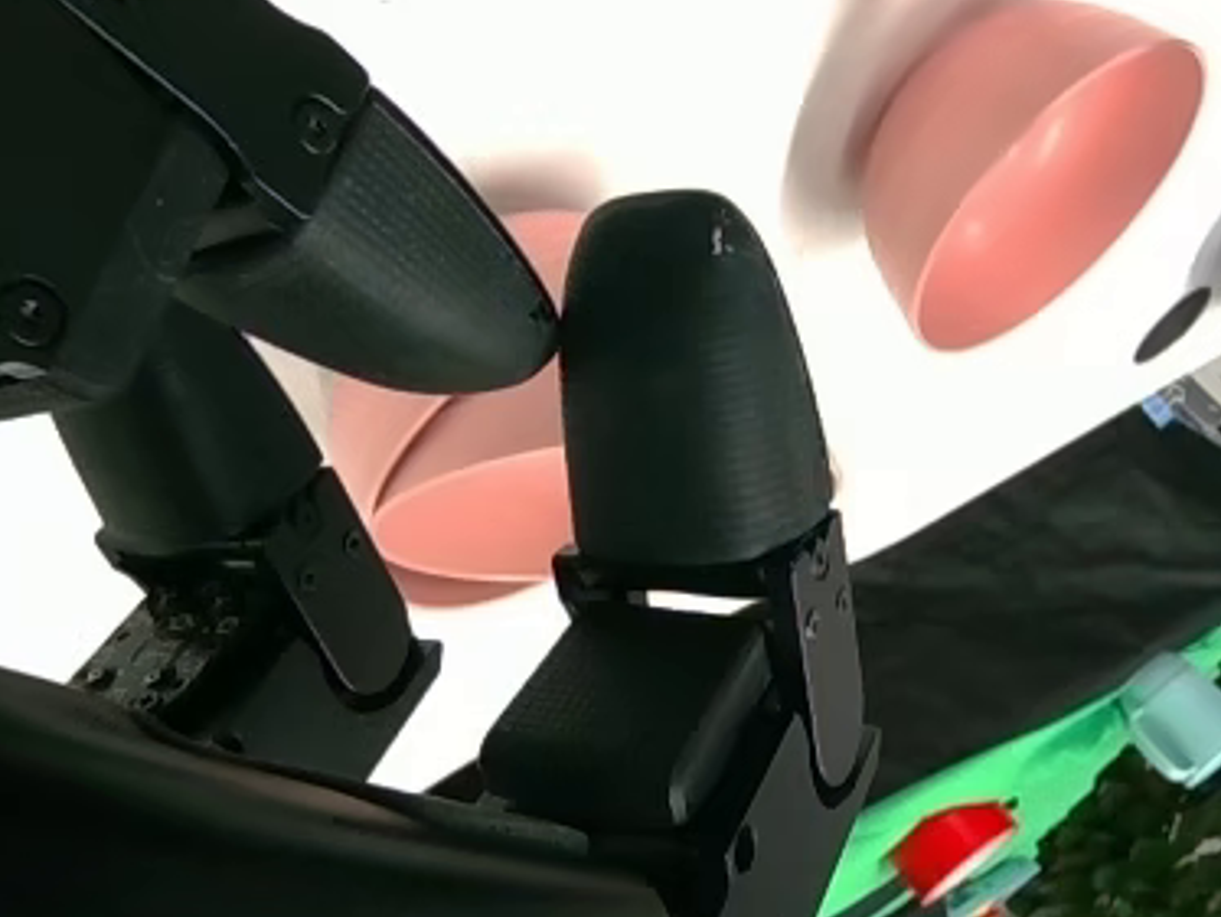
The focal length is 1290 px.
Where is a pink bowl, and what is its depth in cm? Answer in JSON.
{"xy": [1020, 213], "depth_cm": 43.9}
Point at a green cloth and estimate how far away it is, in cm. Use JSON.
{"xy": [1049, 768], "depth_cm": 108.7}
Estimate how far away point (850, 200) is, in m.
0.43
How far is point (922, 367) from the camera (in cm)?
57.6
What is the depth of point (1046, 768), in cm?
108.0
